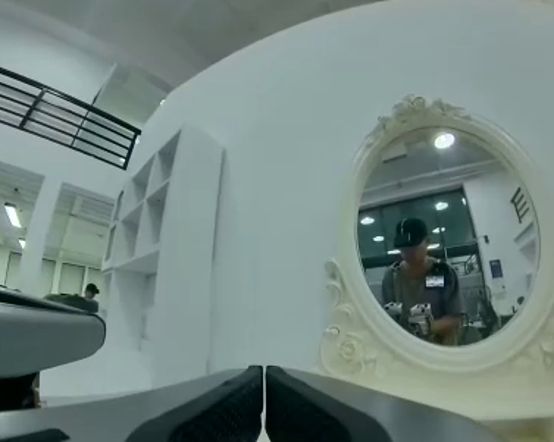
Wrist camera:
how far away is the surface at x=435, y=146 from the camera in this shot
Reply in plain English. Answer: The estimated depth of the surface at x=435, y=146 from the camera is 55.3 cm.
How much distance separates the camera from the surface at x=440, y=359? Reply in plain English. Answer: In camera coordinates, the surface at x=440, y=359 has a depth of 34.8 cm.
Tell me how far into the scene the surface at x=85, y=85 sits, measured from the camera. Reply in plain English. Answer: The surface at x=85, y=85 is at a depth of 277.1 cm.
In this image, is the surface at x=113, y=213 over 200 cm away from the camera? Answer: no
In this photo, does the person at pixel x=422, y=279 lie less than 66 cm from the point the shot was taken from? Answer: yes
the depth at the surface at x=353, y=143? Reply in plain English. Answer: Measured from the camera, the surface at x=353, y=143 is 70.4 cm away.
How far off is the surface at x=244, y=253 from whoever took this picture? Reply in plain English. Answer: The surface at x=244, y=253 appears at a camera distance of 82.9 cm.
